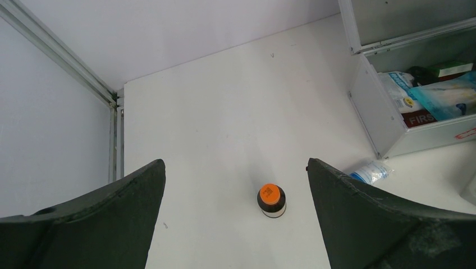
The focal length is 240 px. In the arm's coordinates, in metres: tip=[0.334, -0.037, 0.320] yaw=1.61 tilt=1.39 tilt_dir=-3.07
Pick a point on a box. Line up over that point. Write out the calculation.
Box: at (405, 33)
Going straight down, the gripper lands at: (273, 231)
Error right in the picture ≈ 0.263 m
Error up in the picture ≈ 0.303 m
Picture right, in the arm's axes = (cos(yaw), sin(yaw)) = (cos(1.61), sin(1.61)) = (-0.039, 0.999)
Picture up, in the arm's axes = (-sin(yaw), cos(yaw)) = (-0.999, -0.039)
Move = error right · picture right + error up · picture up = 0.263 · (-0.039, 0.999) + 0.303 · (-0.999, -0.039) = (-0.313, 0.251) m
Goal = tip + move = (0.334, -0.037) + (-0.313, 0.251) = (0.021, 0.214) m
Length of the move = √((-0.313)² + 0.251²) = 0.401 m
Lined up already (within 0.02 m)? 0.401 ≥ 0.02, so no
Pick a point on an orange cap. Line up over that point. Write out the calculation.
Orange cap: at (270, 195)
Going straight down, the gripper lands at: (273, 231)
Error right in the picture ≈ 0.005 m
Error up in the picture ≈ 0.036 m
Picture right, in the arm's axes = (cos(yaw), sin(yaw)) = (cos(1.61), sin(1.61)) = (-0.039, 0.999)
Picture up, in the arm's axes = (-sin(yaw), cos(yaw)) = (-0.999, -0.039)
Move = error right · picture right + error up · picture up = 0.005 · (-0.039, 0.999) + 0.036 · (-0.999, -0.039) = (-0.036, 0.004) m
Goal = tip + move = (0.334, -0.037) + (-0.036, 0.004) = (0.298, -0.033) m
Length of the move = √((-0.036)² + 0.004²) = 0.036 m
Lined up already (within 0.02 m)? 0.036 ≥ 0.02, so no
